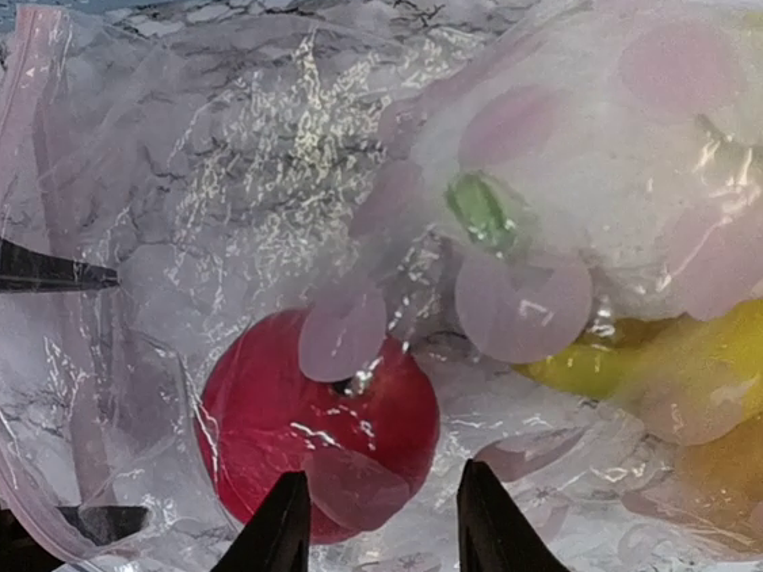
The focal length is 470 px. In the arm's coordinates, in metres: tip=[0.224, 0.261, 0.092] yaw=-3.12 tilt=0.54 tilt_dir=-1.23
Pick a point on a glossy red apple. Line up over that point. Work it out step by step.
Glossy red apple: at (363, 439)
Spot straight below the gripper: (399, 447)
Error right in the image ≈ -0.009 m
Error up in the image ≈ 0.003 m
Image right, in the arm's axes = (cos(yaw), sin(yaw)) = (cos(-3.12), sin(-3.12)) = (-1.000, -0.022)
Image up, in the arm's axes = (-sin(yaw), cos(yaw)) = (0.022, -1.000)
Move = error right × image right + error up × image up = -0.009 × (-1.000, -0.022) + 0.003 × (0.022, -1.000) = (0.009, -0.003) m
Target = tip + move = (0.224, 0.261) + (0.009, -0.003) = (0.233, 0.258) m
Length of the move = √(0.009² + (-0.003)²) = 0.009 m
Lined up before moving (within 0.02 m)? 0.009 < 0.02, so yes
